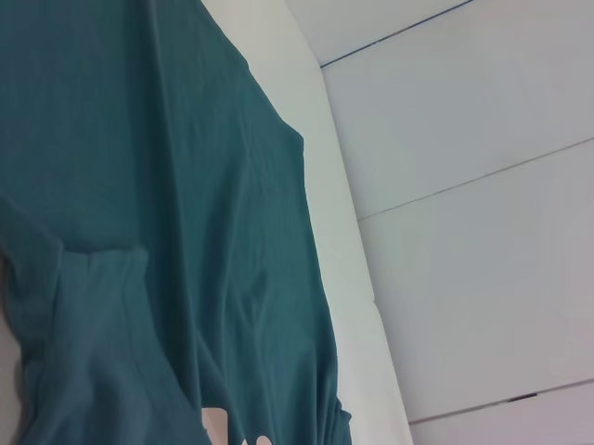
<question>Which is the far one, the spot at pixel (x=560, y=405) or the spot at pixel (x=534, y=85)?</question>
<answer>the spot at pixel (x=534, y=85)</answer>
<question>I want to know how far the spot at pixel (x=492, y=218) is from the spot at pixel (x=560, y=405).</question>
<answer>approx. 12.6 inches</answer>
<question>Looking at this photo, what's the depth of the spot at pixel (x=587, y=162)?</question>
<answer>approx. 38.0 inches</answer>
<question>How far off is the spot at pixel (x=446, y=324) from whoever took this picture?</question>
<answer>approx. 37.9 inches</answer>
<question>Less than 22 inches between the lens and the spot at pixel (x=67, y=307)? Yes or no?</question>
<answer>yes</answer>
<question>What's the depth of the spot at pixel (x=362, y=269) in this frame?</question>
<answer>approx. 38.6 inches</answer>
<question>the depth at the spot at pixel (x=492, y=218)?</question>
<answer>approx. 39.3 inches</answer>
